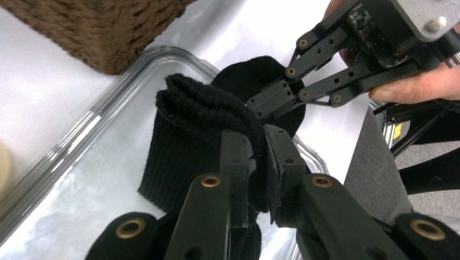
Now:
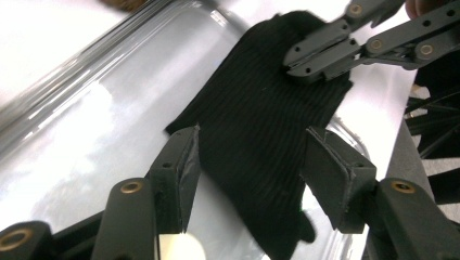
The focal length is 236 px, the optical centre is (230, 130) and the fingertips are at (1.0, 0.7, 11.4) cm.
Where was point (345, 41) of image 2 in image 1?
[284, 93]
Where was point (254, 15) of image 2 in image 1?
[223, 58]
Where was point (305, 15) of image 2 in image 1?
[264, 60]
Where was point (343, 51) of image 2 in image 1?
[283, 100]
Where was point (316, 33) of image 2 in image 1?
[265, 88]
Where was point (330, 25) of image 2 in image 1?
[274, 84]
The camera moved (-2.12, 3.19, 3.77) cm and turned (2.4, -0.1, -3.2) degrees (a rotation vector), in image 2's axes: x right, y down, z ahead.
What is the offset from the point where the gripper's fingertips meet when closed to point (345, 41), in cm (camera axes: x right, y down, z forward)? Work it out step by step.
Match in image 1: (284, 93)
Lens distortion: small
With the camera's turn undone = (284, 93) rotated by (-2.4, 0.1, 3.2) degrees = (286, 106)
Parallax in y = 106 − 41 = 65 px
Pixels from centre = 106 − 130 = -24 px
Depth = (focal length × move down − pixels from centre × move ahead) ÷ parallax = (236 × 3.19 − (-24) × 3.77) ÷ 65 = (752.84 − (-90.48)) ÷ 65 = 843.32 ÷ 65 = 13.0 cm
Right of the camera = (x − centre x) × depth ÷ focal length = (345 − 230) × 13.0 ÷ 236 = 6.3 cm
Down from the camera = (y − centre y) × depth ÷ focal length = (41 − 130) × 13.0 ÷ 236 = -4.9 cm
From the fingertips = (right, down, depth) − fingertips = (6.3, -4.9, 13.0) − (1.0, 0.7, 11.4) = (5.3, -5.6, 1.6) cm
Between the fingers? no
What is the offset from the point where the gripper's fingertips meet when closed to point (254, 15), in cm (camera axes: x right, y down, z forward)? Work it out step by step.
Match in image 1: (223, 58)
Lens distortion: small
With the camera's turn undone = (223, 58) rotated by (-2.4, 0.1, 3.2) degrees = (227, 68)
Parallax in y = 68 − 15 = 53 px
Pixels from centre = 68 − 130 = -62 px
Depth = (focal length × move down − pixels from centre × move ahead) ÷ parallax = (236 × 3.19 − (-62) × 3.77) ÷ 53 = (752.84 − (-233.74)) ÷ 53 = 986.58 ÷ 53 = 18.6 cm
Right of the camera = (x − centre x) × depth ÷ focal length = (254 − 230) × 18.6 ÷ 236 = 1.9 cm
Down from the camera = (y − centre y) × depth ÷ focal length = (15 − 130) × 18.6 ÷ 236 = -9.1 cm
From the fingertips = (right, down, depth) − fingertips = (1.9, -9.1, 18.6) − (1.0, 0.7, 11.4) = (0.9, -9.8, 7.2) cm
Between the fingers? no
